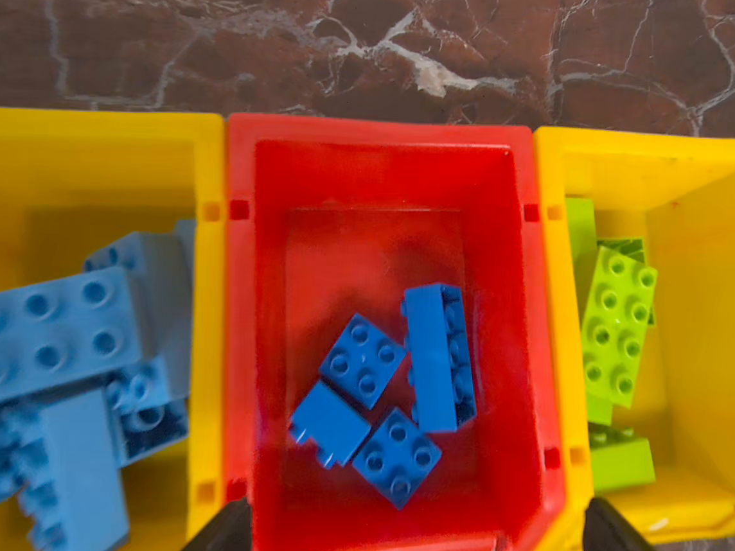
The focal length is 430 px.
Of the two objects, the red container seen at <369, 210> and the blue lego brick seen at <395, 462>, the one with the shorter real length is the blue lego brick.
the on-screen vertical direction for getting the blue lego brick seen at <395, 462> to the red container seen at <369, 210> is up
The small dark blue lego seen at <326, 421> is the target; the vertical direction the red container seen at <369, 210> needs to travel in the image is down.
